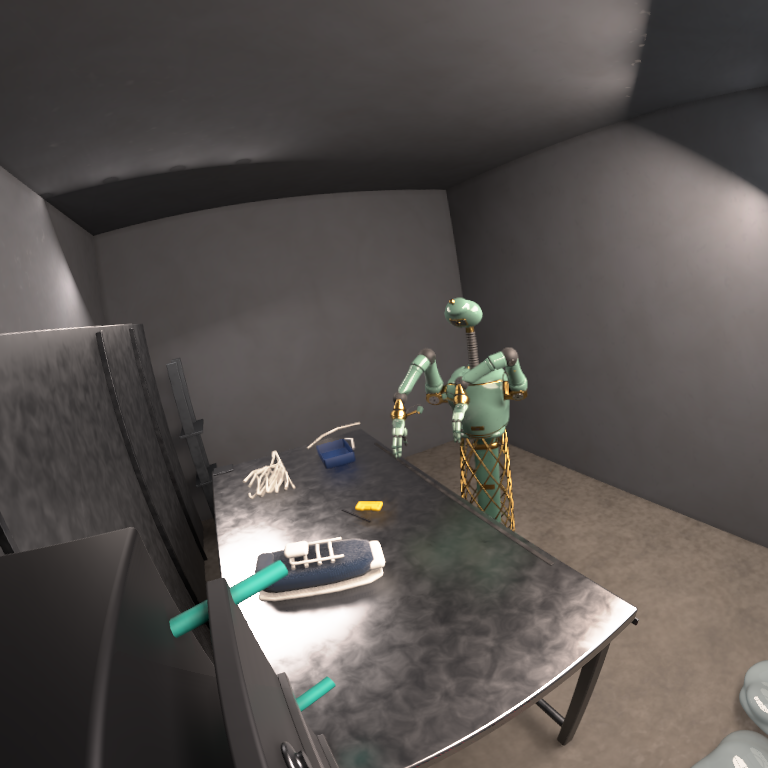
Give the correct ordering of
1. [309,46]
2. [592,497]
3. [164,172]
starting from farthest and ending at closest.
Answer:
[592,497]
[164,172]
[309,46]

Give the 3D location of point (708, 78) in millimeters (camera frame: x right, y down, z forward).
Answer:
(1568, -1476, 1017)

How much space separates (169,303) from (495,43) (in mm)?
2819

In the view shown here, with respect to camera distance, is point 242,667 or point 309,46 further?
point 309,46

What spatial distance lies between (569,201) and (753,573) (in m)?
2.711

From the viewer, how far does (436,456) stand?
3.817 metres

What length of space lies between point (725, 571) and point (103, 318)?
455.6 cm

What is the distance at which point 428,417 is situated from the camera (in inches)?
155.80

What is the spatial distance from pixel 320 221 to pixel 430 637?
3.186m

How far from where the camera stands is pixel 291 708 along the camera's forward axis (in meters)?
0.440

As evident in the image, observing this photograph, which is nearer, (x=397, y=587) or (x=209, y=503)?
(x=397, y=587)

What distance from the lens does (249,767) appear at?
193 mm

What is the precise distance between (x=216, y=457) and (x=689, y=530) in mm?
3647

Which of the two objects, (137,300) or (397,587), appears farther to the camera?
(137,300)

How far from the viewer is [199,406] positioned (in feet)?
9.888

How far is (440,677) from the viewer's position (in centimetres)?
70.9

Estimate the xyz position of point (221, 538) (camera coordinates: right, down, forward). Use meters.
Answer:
(-0.647, 0.615, 1.397)

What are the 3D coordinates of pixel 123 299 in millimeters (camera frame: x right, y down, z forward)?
(-2069, -671, 2613)

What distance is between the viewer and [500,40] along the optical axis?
1.047 m

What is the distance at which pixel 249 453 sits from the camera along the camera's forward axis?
325.2 centimetres

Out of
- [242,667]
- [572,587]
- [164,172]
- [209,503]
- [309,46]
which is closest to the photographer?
[242,667]

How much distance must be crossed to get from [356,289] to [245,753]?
11.236 feet

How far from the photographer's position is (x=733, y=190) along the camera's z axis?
4.337 ft
